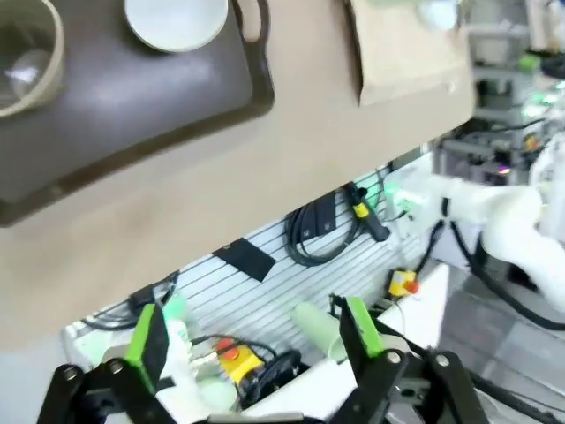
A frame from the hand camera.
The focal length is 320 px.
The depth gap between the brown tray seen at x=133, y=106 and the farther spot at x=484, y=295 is 273.0 centimeters.
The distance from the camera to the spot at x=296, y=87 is 44.5 centimeters.
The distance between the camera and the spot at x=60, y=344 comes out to 46.4 centimeters.
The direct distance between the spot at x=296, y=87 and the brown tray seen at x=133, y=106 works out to 23.4 centimeters.
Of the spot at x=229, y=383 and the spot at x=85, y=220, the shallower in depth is the spot at x=85, y=220.
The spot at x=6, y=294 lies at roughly 29.4 centimeters from the camera.
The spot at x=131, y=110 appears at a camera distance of 33.0 centimeters.
